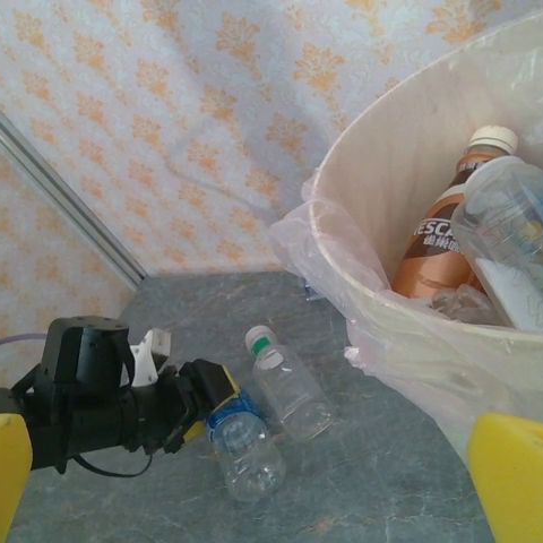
After a pan to centre the brown bottle @ x=434, y=265 that stops halfway, on which side of centre does the brown bottle @ x=434, y=265 remain, right or left? -> Right
Would it be a mistake to say the brown bottle @ x=434, y=265 is farther from the camera than the white-capped bottle @ x=299, y=402? -> Yes
Switching this landscape shot to portrait by rotating it 90 degrees to the right, is the brown bottle @ x=434, y=265 below or above the white-capped bottle @ x=299, y=402? -> Below
Suppose the gripper picks items starting from the bottom of the frame and working up. Which of the white-capped bottle @ x=299, y=402 or the brown bottle @ x=434, y=265 does it pick second? -> The brown bottle
Is a left pan the correct fix for the beige bin @ x=529, y=78 being off-centre? -> No
If an ultrasonic sensor beside the lens pinged both, which echo would return last: the brown bottle @ x=434, y=265 or the white-capped bottle @ x=299, y=402? -> The white-capped bottle
